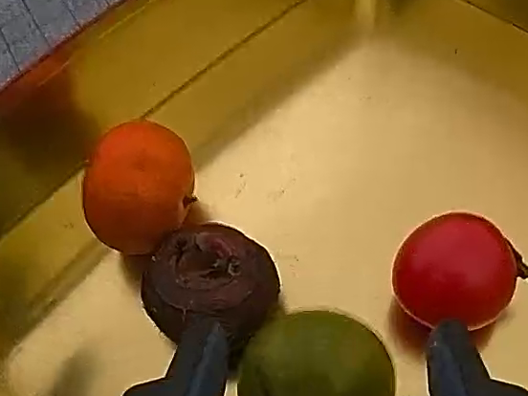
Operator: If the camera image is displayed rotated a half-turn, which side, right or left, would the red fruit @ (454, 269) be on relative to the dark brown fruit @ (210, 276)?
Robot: left
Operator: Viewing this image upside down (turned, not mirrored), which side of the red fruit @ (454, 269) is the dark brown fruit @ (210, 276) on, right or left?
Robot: right
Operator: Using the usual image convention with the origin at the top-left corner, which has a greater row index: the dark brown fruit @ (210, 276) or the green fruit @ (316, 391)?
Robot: the green fruit
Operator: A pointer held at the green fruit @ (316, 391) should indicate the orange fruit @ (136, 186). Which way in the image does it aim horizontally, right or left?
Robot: left
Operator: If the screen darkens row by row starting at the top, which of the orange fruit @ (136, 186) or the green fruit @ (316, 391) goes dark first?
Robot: the orange fruit
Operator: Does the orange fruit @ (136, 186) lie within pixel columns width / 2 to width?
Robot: no
